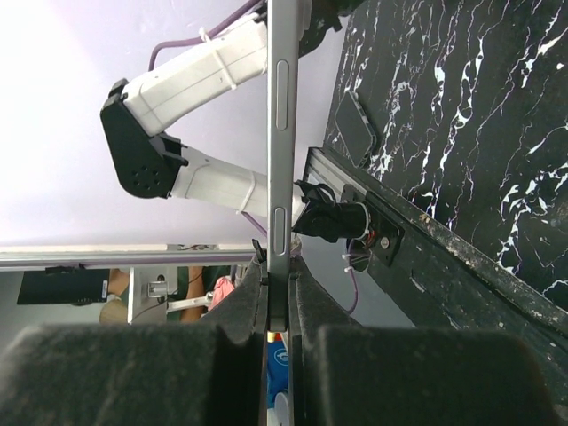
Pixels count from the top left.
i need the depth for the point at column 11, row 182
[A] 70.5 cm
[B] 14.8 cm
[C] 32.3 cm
A
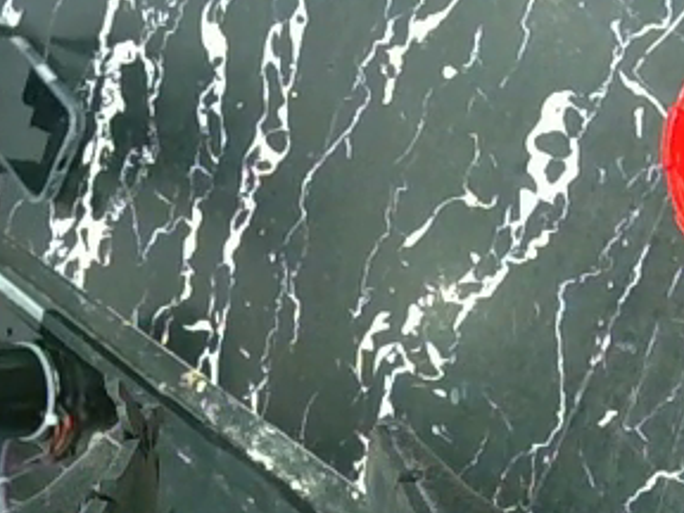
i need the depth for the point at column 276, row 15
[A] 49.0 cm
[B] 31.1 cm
A
